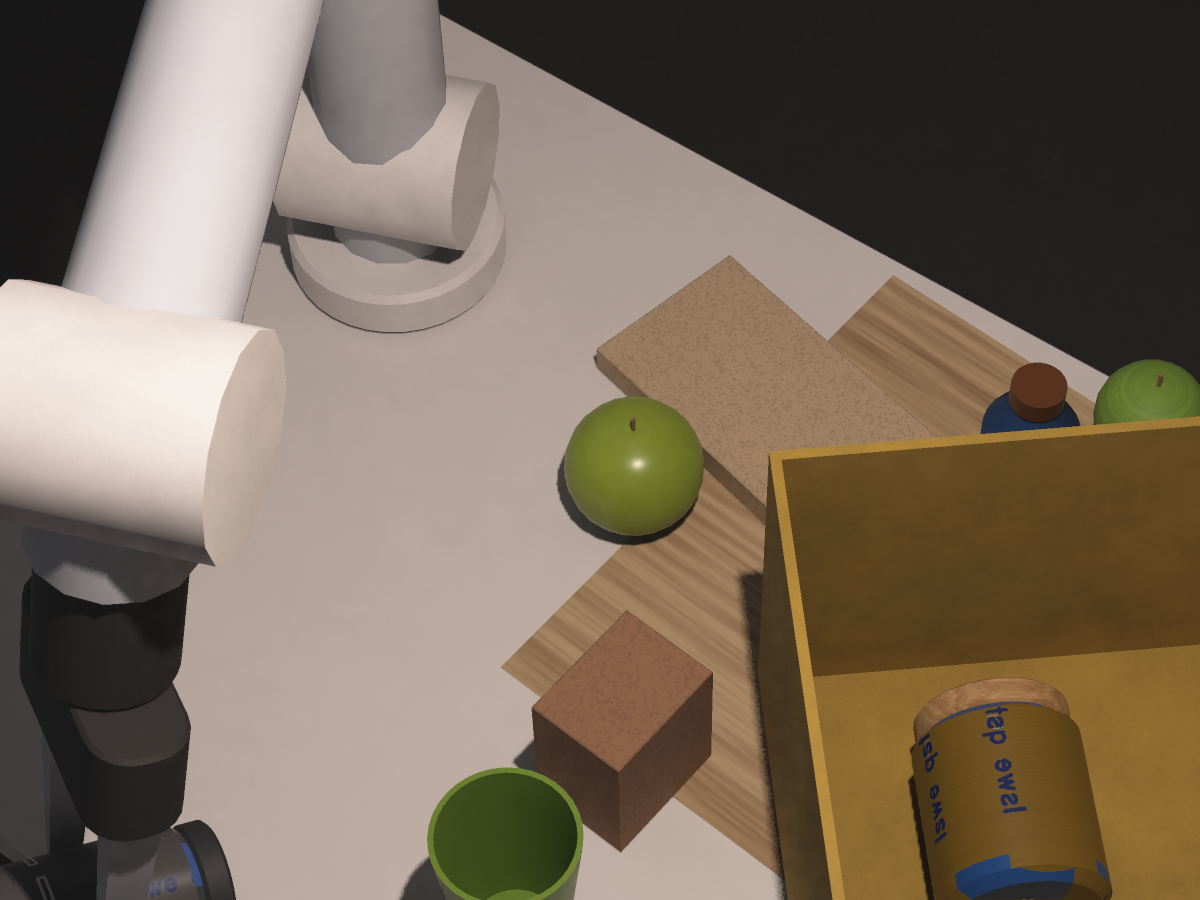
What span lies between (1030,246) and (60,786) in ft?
5.240

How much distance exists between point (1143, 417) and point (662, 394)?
275mm

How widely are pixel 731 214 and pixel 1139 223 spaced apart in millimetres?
1129

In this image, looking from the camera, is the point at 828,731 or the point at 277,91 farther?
the point at 828,731

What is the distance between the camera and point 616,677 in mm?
1483

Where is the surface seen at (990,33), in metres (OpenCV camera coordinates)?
(0.401, -0.428, 2.950)

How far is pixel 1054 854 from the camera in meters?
1.422

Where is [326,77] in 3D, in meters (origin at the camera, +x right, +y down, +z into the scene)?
(-0.151, -0.206, 1.589)

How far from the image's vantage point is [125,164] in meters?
1.209

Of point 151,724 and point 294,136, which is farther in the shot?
point 294,136

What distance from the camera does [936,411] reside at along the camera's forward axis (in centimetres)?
168.5

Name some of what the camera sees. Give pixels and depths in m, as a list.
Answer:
- box (625, 728): 1.466 m

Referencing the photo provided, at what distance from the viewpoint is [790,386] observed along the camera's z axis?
65.81 inches

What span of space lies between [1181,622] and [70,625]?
2.106 ft

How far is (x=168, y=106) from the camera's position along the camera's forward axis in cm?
121.8

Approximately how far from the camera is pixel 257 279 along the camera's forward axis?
175.1 cm

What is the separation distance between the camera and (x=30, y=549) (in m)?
1.212
